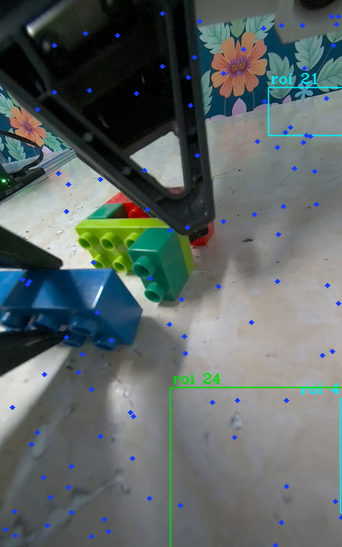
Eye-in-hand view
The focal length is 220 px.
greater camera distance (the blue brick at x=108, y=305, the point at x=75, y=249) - The point at x=75, y=249.
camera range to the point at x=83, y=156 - 4.1 in.
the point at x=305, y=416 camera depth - 2.4 in.
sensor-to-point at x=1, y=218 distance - 2.5 in.
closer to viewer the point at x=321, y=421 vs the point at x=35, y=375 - The point at x=321, y=421.
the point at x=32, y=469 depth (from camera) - 2.6 in.
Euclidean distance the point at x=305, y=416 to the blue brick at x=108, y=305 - 2.8 in.
